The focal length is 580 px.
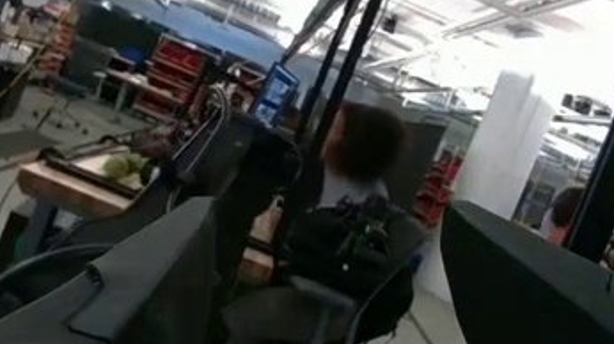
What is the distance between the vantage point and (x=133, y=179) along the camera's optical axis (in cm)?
187.8

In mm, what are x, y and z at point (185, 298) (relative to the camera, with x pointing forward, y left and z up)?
(85, 18, -18)

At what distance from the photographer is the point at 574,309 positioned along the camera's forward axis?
7.0cm

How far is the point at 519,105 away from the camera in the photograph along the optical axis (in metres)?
4.900

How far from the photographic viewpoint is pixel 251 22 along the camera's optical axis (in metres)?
5.486

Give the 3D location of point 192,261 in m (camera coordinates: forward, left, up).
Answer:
(0.087, 0.017, -0.013)

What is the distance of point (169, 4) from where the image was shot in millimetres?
5536

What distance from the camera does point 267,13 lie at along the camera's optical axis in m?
5.479

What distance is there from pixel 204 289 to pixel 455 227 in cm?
4.4

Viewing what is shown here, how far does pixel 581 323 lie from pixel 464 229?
3.1 cm

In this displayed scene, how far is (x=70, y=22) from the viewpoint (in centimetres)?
540.9

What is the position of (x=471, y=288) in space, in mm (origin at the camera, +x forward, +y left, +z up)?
(96, -27, -19)

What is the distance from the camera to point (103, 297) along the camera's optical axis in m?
0.068

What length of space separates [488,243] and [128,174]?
189.8 cm

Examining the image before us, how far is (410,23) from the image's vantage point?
5.306 meters
